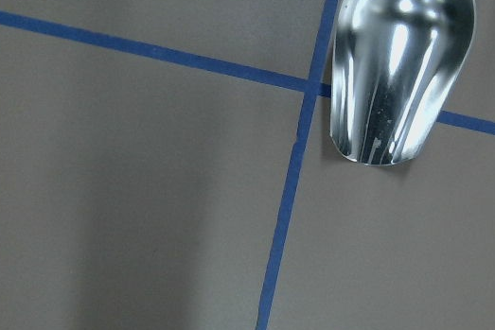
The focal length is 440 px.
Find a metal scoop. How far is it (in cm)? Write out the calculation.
Location: (401, 63)
Endpoints: (332, 69), (458, 73)
Size in the image = sqrt((458 - 332)^2 + (73 - 69)^2) = 126 px
Real size ≈ 9.0 cm
Distance from the camera = focal length * real size / size in the image = 440 * 9.0 / 126 = 31.4 cm
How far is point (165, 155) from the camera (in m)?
0.334
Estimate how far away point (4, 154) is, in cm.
32.7
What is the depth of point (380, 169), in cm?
34.5
